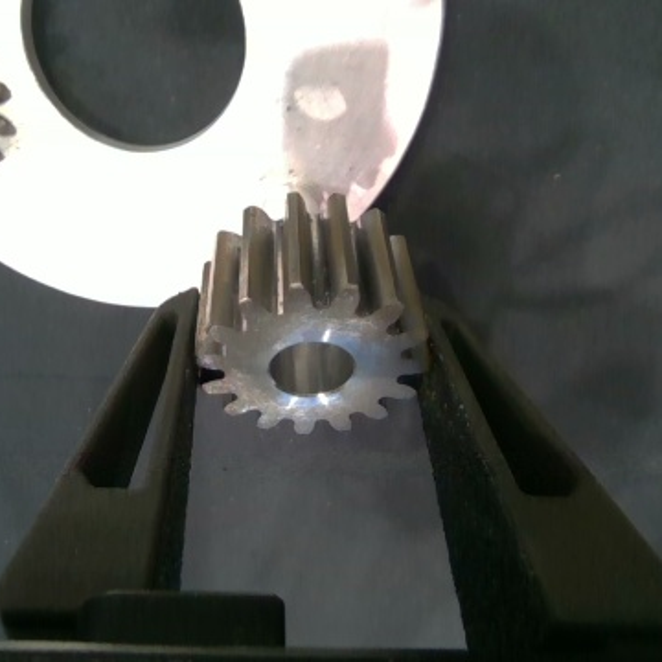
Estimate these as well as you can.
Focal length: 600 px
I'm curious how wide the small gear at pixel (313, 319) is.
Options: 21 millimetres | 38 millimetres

38 millimetres

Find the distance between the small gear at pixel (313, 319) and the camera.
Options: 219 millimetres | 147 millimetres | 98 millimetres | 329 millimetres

98 millimetres

